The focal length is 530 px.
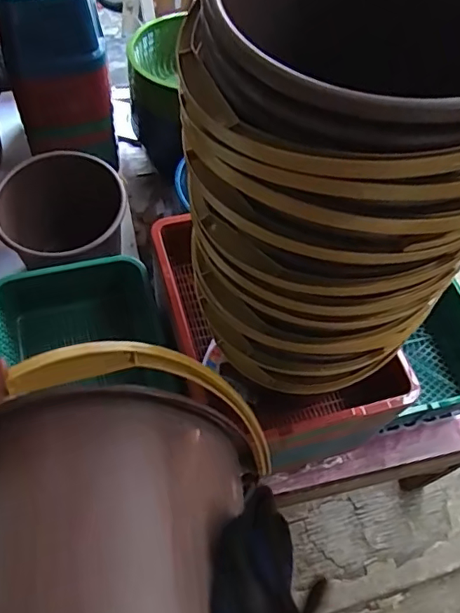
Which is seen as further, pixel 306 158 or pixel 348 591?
pixel 348 591

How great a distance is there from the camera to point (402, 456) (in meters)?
1.056

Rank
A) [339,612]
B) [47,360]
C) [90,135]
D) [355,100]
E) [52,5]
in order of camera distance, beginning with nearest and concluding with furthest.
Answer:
[355,100], [47,360], [52,5], [90,135], [339,612]

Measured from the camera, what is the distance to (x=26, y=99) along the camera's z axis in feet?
3.583

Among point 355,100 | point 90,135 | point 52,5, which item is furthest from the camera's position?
point 90,135

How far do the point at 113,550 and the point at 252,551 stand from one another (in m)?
0.084

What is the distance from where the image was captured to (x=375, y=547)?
4.484ft

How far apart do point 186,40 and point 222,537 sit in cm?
34.7

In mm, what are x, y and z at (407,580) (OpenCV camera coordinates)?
(431, 681, 1343)

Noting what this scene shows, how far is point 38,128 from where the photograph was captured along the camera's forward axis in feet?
3.753

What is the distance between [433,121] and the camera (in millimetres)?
305

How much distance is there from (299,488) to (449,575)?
648 millimetres

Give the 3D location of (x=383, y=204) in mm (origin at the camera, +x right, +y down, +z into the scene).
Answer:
(98, -66, 352)

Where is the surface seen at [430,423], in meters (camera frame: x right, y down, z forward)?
(0.394, 0.236, 1.087)

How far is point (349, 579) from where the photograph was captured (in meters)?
1.327

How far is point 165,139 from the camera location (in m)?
1.248

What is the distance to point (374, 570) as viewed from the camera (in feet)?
4.402

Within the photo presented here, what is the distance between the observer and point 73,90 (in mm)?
1072

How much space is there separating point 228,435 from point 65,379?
0.443ft

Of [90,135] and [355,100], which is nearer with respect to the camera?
[355,100]

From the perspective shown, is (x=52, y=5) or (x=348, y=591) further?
(x=348, y=591)

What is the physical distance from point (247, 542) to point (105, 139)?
1.062 m

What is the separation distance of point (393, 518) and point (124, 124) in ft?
4.179
